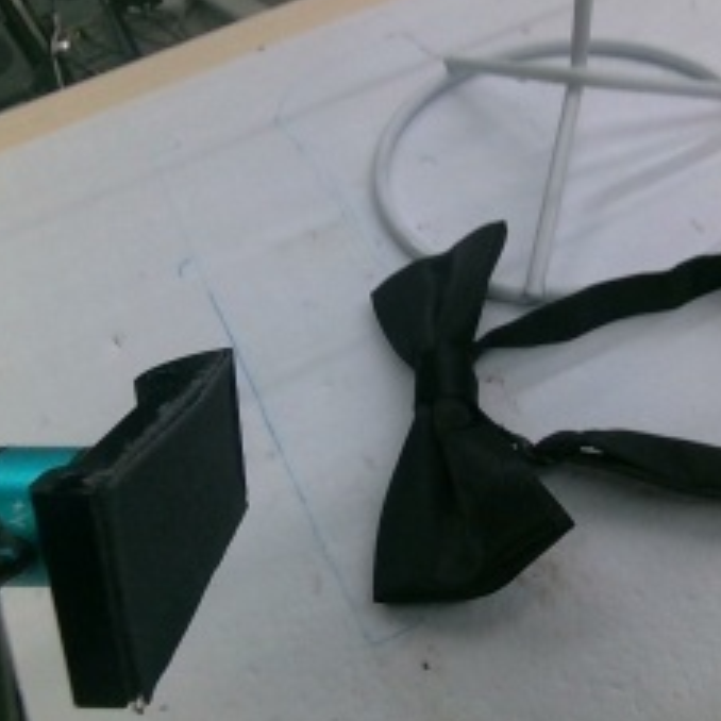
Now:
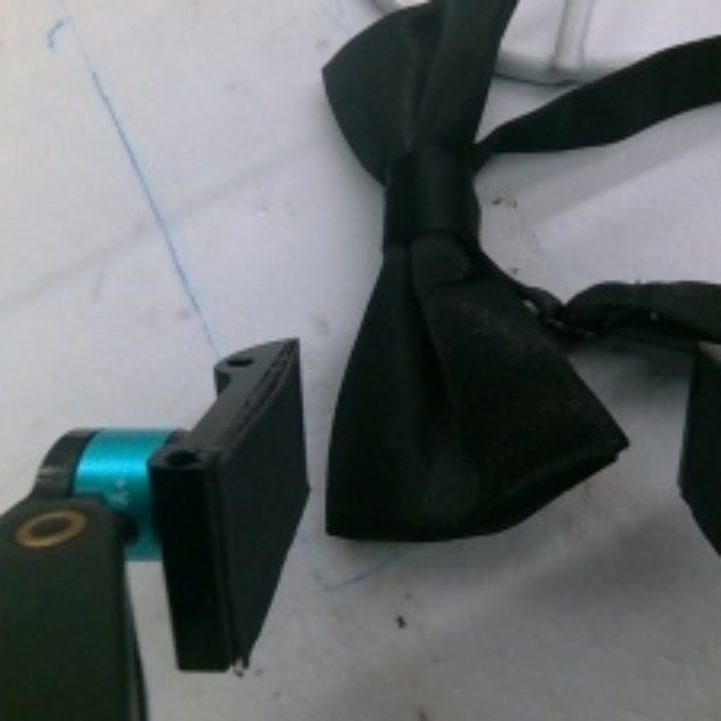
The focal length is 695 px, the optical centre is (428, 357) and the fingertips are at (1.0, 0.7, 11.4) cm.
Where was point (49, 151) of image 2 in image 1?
[177, 345]
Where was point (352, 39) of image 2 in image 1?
[392, 275]
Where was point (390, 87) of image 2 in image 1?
[418, 305]
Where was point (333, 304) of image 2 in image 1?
[378, 447]
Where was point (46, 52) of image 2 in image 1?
[176, 279]
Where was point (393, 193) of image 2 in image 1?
[421, 371]
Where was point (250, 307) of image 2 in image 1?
[319, 450]
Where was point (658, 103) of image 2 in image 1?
[594, 316]
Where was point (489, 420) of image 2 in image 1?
[484, 514]
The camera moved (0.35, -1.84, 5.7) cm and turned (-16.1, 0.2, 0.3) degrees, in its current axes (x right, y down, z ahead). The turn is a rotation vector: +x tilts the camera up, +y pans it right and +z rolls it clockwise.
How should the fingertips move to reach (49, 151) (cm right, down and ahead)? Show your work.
In image 1: (177, 345)
Lens distortion: small
Corrected for the turn = (177, 345) rotated by (16.1, -0.2, -0.3) degrees = (162, 145)
Disparity in x = 162 − 49 = 113 px
Pixels from centre = 162 − 428 = -266 px
Depth = (focal length × move right − pixels from centre × move ahead) ÷ disparity = (695 × 0.35 − (-266) × 5.7) ÷ 113 = (243.25 − (-1516.2)) ÷ 113 = 1759.45 ÷ 113 = 15.6 cm
Right of the camera = (x − centre x) × depth ÷ focal length = (49 − 428) × 15.6 ÷ 695 = -8.5 cm
Down from the camera = (y − centre y) × depth ÷ focal length = (151 − 357) × 15.6 ÷ 695 = -4.6 cm
Offset = (right, down, depth) − fingertips = (-8.5, -4.6, 15.6) − (1.0, 0.7, 11.4) = (-9.5, -5.3, 4.2) cm
Would closing now pinch that exact spot? no
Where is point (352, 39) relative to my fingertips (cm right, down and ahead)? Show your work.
In image 1: (392, 275)
Lens distortion: small
Corrected for the turn = (392, 275) rotated by (16.1, -0.2, -0.3) degrees = (386, 65)
Disparity in x = 386 − 352 = 34 px
Pixels from centre = 386 − 428 = -42 px
Depth = (focal length × move right − pixels from centre × move ahead) ÷ disparity = (695 × 0.35 − (-42) × 5.7) ÷ 34 = (243.25 − (-239.4)) ÷ 34 = 482.65 ÷ 34 = 14.2 cm
Right of the camera = (x − centre x) × depth ÷ focal length = (352 − 428) × 14.2 ÷ 695 = -1.6 cm
Down from the camera = (y − centre y) × depth ÷ focal length = (39 − 357) × 14.2 ÷ 695 = -6.5 cm
Offset = (right, down, depth) − fingertips = (-1.6, -6.5, 14.2) − (1.0, 0.7, 11.4) = (-2.6, -7.2, 2.8) cm
Would closing now pinch that exact spot? no
